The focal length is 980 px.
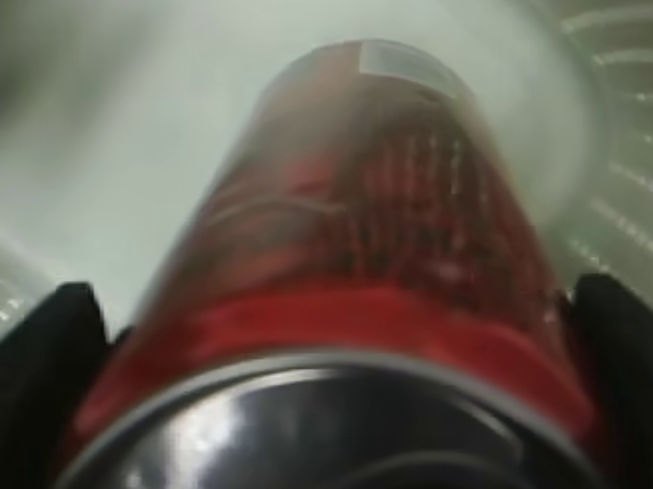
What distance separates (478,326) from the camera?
3.43 inches

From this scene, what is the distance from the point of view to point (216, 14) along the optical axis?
0.813 feet

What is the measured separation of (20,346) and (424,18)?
0.167 metres

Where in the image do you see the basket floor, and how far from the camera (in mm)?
[104,14], 249 mm

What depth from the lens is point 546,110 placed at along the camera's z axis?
0.253 m

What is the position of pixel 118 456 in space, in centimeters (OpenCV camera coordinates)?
(-1.6, 1.7, 8.0)

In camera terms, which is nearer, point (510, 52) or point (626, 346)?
point (626, 346)

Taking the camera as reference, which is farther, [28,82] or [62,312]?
[28,82]

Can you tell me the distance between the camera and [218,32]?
0.815ft

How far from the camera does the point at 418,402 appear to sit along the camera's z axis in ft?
0.254

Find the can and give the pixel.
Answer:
(364,216)

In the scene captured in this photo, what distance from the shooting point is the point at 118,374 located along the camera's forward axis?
0.086m

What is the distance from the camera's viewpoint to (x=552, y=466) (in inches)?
3.15

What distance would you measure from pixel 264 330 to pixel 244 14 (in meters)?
0.178

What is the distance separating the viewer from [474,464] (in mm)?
78

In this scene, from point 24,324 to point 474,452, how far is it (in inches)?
2.11

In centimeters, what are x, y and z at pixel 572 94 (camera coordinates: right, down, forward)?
(6.4, -3.9, 25.2)
